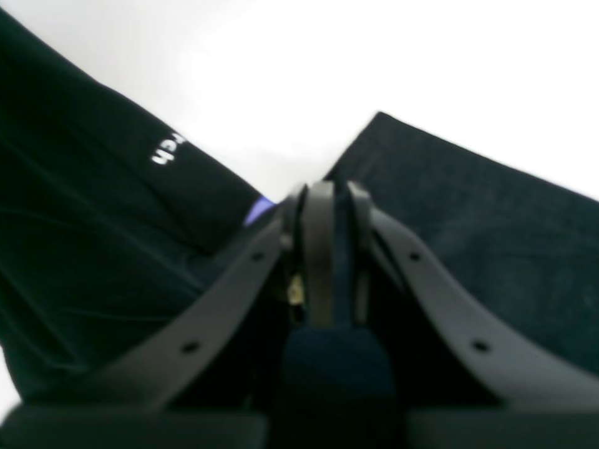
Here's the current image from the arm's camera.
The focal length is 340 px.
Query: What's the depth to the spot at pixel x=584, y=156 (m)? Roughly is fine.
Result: 0.16 m.
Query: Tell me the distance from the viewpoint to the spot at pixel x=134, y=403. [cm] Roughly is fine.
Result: 5 cm.
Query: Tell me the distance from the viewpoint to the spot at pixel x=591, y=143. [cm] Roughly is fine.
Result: 16 cm.
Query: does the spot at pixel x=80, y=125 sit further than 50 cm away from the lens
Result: No.
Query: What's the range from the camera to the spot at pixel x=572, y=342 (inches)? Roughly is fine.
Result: 6 in.
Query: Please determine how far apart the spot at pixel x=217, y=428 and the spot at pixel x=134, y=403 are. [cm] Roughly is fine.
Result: 2 cm.
